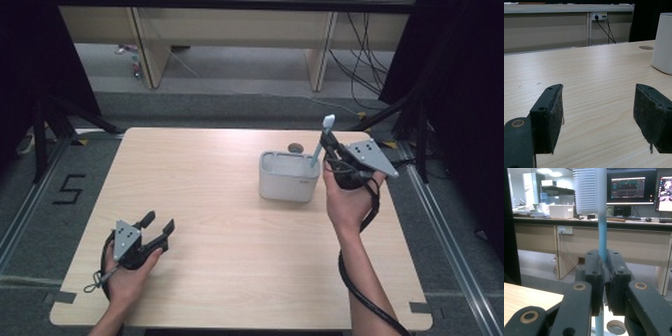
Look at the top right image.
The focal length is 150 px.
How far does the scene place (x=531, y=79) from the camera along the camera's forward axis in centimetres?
28.3

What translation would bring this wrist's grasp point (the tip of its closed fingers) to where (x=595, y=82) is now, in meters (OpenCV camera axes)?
(0.005, -0.011, 0.166)

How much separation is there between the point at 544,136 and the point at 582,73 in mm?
244

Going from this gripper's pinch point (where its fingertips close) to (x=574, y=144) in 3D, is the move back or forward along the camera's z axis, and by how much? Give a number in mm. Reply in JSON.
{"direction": "forward", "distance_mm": 45}

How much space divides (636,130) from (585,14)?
1557 mm

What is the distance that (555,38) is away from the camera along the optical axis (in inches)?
59.82

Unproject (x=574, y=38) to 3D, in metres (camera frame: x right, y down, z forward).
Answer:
(-0.145, -0.479, 1.609)

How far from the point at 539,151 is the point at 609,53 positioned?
0.39 m

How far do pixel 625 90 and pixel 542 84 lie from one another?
14.4cm

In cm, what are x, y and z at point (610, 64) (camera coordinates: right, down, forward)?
(5.2, -4.5, 35.9)

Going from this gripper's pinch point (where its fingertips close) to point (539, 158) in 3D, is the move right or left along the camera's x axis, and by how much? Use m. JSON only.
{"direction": "left", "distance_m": 0.055}

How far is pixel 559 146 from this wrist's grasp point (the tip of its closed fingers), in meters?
0.08

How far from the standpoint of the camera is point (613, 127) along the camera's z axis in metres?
0.18

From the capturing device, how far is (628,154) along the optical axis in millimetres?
150

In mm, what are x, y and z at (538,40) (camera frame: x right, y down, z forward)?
(-477, -422, 1459)

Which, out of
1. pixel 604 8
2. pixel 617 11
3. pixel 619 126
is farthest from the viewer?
pixel 617 11

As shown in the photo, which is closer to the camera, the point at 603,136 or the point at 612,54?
the point at 603,136

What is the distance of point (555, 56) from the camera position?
0.40 meters

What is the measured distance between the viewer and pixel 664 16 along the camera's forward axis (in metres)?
0.29

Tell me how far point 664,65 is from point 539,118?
31.0 centimetres

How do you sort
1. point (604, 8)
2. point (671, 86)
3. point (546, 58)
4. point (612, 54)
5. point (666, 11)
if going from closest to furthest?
1. point (671, 86)
2. point (546, 58)
3. point (612, 54)
4. point (666, 11)
5. point (604, 8)

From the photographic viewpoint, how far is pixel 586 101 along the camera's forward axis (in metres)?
0.23

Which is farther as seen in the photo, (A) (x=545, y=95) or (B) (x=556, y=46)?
(B) (x=556, y=46)

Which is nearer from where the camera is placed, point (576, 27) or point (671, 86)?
point (671, 86)

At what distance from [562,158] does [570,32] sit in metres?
1.54

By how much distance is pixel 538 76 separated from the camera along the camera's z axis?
0.29 m

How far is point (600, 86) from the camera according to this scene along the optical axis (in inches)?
10.50
